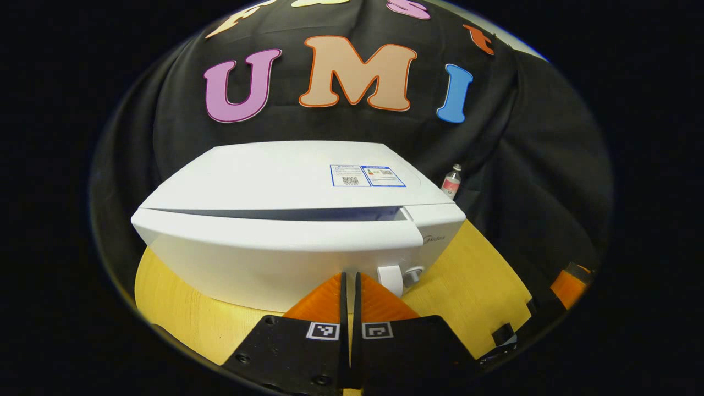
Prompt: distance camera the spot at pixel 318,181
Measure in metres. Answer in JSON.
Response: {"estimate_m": 0.185}

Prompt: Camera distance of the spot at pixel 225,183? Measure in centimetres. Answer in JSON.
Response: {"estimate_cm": 16.3}

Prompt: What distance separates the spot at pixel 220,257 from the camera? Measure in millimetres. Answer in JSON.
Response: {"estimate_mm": 119}

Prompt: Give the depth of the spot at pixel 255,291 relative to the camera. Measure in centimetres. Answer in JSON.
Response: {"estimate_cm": 16.6}

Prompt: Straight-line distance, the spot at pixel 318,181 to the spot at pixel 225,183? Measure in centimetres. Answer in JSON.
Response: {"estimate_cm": 11.1}

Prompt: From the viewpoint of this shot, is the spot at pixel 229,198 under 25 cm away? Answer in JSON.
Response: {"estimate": true}

